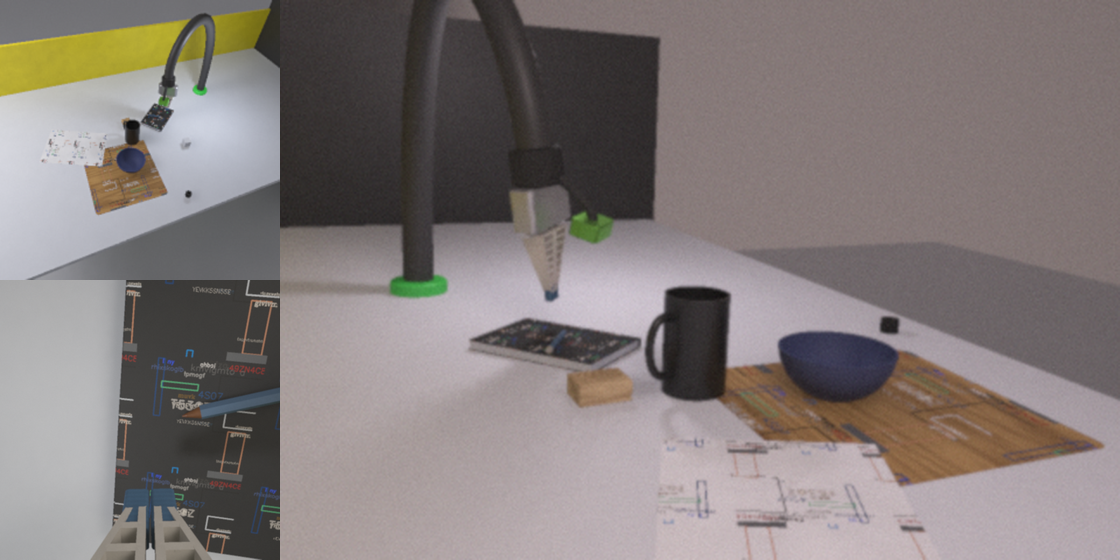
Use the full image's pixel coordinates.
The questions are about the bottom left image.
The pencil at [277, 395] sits 4.6 inches from the camera.
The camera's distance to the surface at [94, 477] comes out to 6.6 inches.
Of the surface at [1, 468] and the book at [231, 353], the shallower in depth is the book at [231, 353].
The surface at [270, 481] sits 5.4 inches from the camera.
